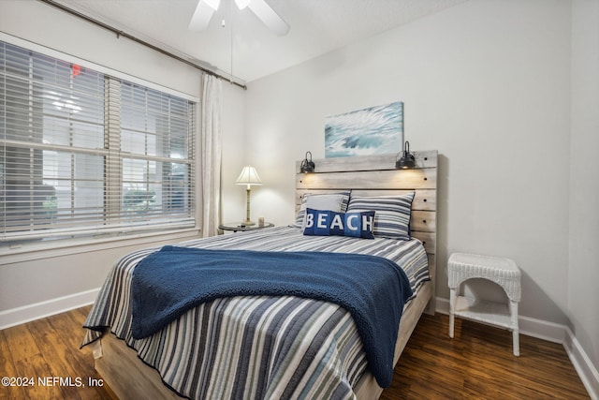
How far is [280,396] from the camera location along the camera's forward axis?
29.0 inches

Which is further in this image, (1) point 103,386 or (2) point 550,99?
(2) point 550,99

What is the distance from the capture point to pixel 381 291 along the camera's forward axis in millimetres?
1181

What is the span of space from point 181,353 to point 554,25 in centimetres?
311

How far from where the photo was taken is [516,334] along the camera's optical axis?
5.71ft

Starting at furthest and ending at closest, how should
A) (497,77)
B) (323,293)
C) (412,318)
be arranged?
(497,77), (412,318), (323,293)

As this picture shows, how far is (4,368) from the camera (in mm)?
1592

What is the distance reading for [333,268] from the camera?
127 centimetres

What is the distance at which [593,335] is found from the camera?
4.79ft

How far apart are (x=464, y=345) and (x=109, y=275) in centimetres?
239

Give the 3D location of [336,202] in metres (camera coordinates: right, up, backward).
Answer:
(0.36, -0.03, -2.57)

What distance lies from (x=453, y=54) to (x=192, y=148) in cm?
302

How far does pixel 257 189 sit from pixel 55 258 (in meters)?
2.31

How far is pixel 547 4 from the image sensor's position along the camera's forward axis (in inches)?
76.4

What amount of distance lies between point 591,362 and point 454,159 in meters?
1.55

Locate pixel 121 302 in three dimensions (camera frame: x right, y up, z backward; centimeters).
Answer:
(-95, -55, -141)

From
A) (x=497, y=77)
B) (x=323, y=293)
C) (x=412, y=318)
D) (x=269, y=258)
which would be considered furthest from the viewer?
(x=497, y=77)

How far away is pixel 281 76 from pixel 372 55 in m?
1.30

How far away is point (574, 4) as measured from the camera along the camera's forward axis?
1.84m

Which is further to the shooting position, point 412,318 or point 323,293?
point 412,318

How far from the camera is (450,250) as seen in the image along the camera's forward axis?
2.35 metres

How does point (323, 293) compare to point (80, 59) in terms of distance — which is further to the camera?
point (80, 59)

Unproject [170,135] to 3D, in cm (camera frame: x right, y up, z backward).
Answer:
(-157, 79, -321)
